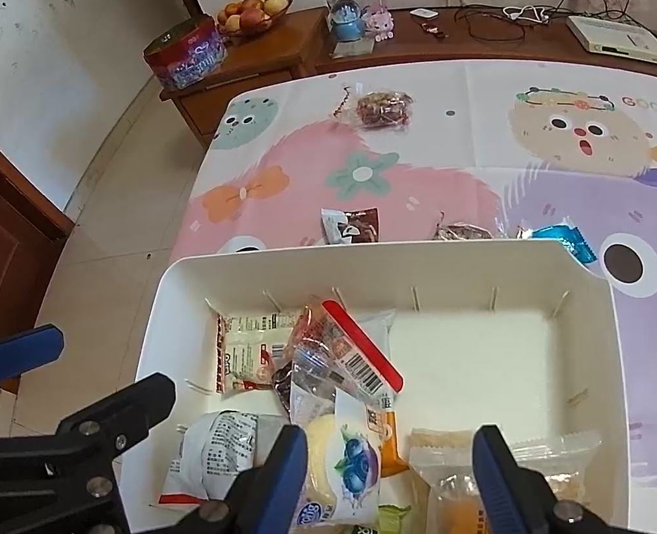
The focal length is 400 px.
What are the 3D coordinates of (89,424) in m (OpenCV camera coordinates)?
(-0.076, 0.044, 0.099)

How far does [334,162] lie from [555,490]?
0.375 metres

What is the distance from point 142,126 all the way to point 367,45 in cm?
158.0

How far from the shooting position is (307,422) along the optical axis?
0.225 metres

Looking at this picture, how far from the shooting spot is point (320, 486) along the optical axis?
18.4 centimetres

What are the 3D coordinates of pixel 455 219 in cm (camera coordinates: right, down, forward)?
(11.3, -4.5, 34.7)

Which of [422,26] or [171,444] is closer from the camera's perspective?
[171,444]

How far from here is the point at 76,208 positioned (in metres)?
1.852

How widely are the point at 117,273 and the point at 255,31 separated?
104.5 centimetres

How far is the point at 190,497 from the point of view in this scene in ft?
0.750

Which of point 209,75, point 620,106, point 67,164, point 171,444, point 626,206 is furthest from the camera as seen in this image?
point 67,164

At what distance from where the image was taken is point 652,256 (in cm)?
27.2

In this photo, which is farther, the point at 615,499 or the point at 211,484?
the point at 211,484

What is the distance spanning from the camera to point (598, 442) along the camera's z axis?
16.2cm

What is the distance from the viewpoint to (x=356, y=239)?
0.339 metres

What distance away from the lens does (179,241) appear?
442 millimetres

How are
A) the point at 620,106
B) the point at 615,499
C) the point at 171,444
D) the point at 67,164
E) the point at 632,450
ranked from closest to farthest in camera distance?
1. the point at 615,499
2. the point at 632,450
3. the point at 171,444
4. the point at 620,106
5. the point at 67,164

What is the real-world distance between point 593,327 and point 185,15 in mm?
3369

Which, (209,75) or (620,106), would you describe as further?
(209,75)

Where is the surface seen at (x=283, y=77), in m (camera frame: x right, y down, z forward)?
(-0.146, -0.560, 1.081)

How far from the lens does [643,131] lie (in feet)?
1.141

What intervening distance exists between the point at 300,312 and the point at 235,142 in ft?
0.974

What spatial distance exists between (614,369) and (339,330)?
0.191m
